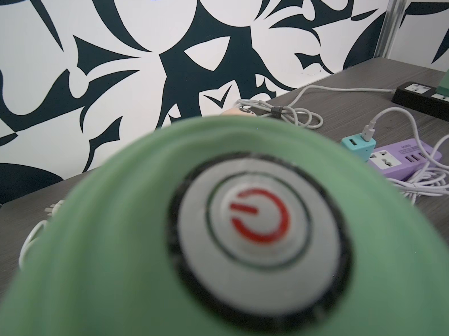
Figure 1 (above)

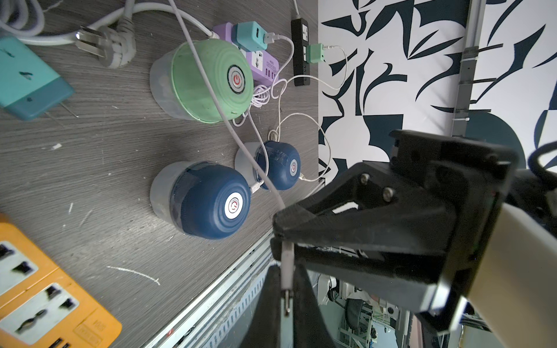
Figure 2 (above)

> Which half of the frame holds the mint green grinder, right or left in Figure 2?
left
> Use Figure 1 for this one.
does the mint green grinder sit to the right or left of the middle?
right
